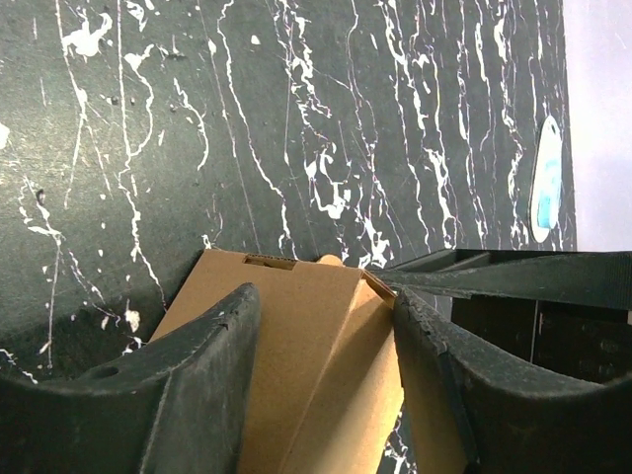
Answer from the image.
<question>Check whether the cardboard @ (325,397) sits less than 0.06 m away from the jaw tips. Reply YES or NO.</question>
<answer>YES</answer>
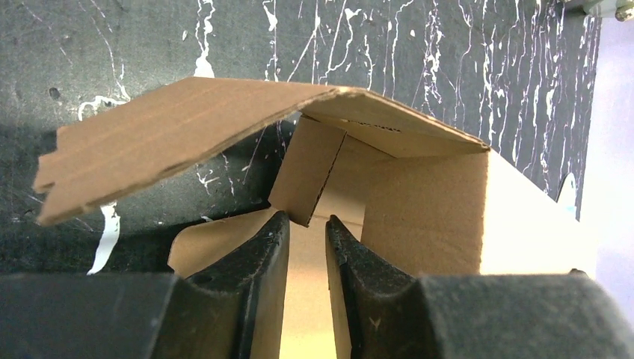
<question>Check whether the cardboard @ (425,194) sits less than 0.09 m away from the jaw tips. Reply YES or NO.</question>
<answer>YES</answer>
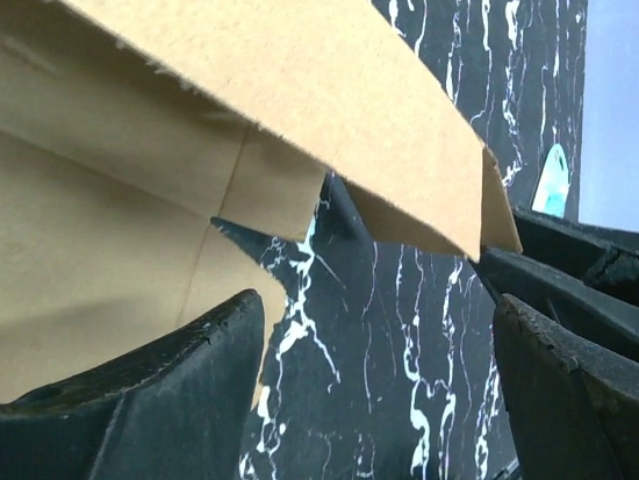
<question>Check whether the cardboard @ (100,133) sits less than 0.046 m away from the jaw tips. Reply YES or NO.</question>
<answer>NO</answer>
